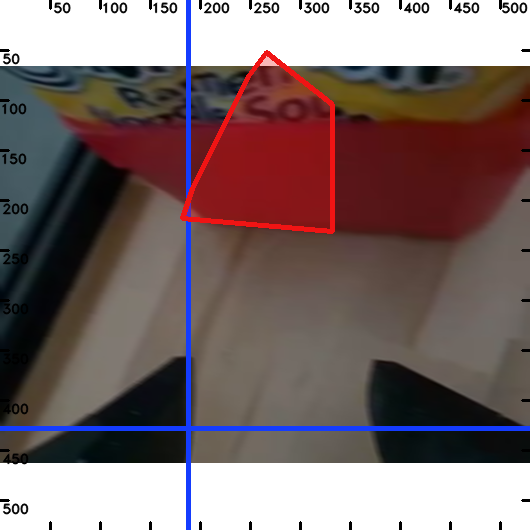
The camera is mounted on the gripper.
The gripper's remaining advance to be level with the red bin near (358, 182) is 2.0 cm.
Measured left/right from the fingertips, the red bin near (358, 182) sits 1.7 cm right.
